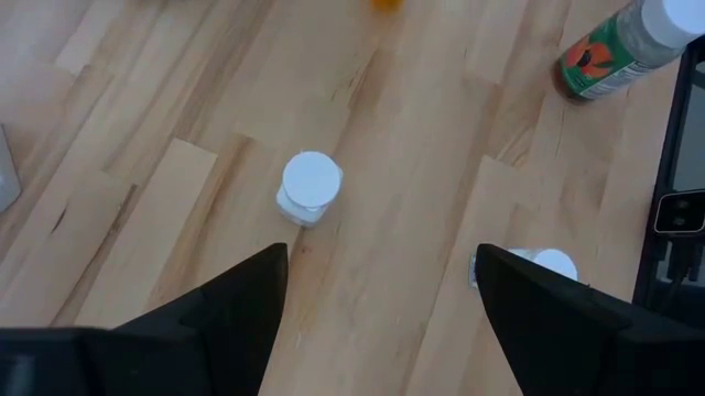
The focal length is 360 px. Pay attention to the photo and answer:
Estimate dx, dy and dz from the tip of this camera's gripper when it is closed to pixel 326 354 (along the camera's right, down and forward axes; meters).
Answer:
(-0.034, 0.112, 0.195)

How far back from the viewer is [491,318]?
9.8cm

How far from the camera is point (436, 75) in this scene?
0.365 meters

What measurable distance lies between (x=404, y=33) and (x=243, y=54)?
163mm

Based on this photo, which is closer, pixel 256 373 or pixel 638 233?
pixel 256 373

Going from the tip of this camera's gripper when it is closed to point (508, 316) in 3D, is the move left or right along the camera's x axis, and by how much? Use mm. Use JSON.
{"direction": "right", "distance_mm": 29}

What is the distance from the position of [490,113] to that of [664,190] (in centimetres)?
21.2

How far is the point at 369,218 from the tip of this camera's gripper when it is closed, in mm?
220

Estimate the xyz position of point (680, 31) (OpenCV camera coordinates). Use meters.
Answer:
(0.255, -0.134, 0.278)

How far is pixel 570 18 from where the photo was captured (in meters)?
0.405

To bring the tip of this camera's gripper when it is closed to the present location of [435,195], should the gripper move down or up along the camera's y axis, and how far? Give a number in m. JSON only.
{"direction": "up", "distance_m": 0.025}

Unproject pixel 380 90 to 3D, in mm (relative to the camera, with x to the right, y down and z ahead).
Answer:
(25, -110, 352)

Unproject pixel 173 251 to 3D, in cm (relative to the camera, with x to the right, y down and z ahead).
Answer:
(-15.3, 4.2, 29.9)

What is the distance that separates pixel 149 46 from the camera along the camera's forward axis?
12.73 inches

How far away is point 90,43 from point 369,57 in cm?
25.4

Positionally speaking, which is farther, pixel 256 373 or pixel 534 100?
pixel 534 100

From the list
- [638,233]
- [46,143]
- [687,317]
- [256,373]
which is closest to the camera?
[256,373]

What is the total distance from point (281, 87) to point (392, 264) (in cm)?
19.6

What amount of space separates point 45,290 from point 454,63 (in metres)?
0.419

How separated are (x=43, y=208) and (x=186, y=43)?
18.6 centimetres

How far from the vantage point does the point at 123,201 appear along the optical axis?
29.9cm

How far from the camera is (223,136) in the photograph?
0.321 metres

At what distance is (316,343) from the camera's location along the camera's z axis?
1.001 feet

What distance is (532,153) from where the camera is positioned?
36.8cm

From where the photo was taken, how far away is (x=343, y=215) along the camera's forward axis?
0.326 meters

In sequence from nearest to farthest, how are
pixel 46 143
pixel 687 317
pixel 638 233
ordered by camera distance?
pixel 46 143 < pixel 687 317 < pixel 638 233

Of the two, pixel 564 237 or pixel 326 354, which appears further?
pixel 564 237
